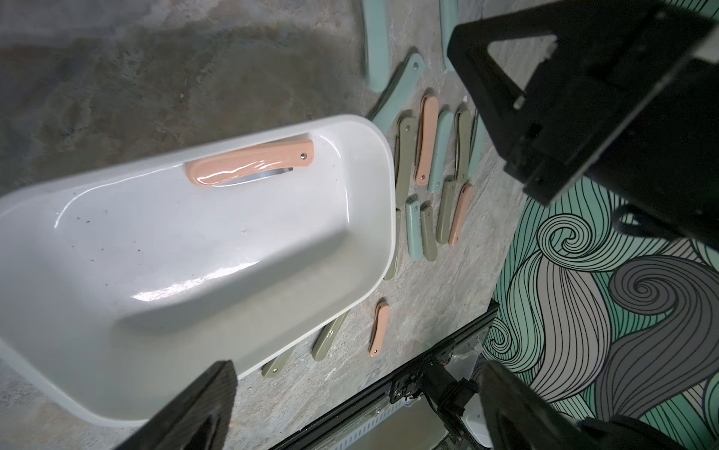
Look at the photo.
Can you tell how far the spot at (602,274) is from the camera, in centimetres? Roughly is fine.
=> The camera is 54 cm from the spot at (602,274).
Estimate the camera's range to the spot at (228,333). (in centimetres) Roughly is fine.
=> 23 cm, roughly.
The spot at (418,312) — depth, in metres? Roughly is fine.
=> Its depth is about 0.47 m.
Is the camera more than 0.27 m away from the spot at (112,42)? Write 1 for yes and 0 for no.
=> 0
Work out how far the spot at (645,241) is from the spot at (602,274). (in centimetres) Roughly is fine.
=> Estimated: 9 cm.
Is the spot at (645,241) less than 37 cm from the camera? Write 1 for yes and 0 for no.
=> 0
